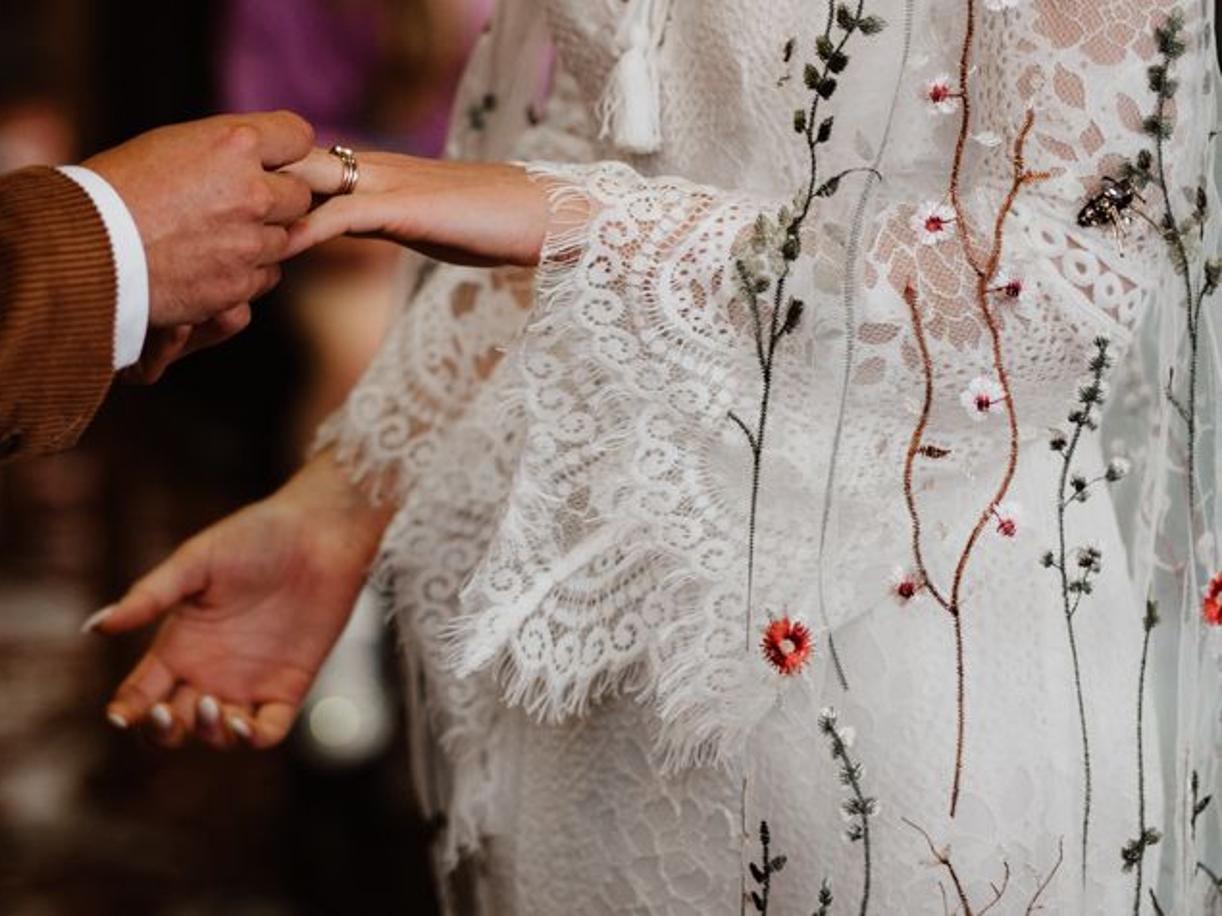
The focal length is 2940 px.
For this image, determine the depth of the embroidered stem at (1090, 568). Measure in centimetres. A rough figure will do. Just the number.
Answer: 133
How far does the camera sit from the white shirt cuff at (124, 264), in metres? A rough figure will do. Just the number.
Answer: 1.27
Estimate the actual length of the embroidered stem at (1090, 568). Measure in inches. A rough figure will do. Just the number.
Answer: 9
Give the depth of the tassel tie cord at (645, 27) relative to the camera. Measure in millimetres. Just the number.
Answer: 1460
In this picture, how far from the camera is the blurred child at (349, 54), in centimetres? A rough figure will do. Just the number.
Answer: 272
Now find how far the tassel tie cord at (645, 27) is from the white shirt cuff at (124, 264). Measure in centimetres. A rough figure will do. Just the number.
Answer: 32
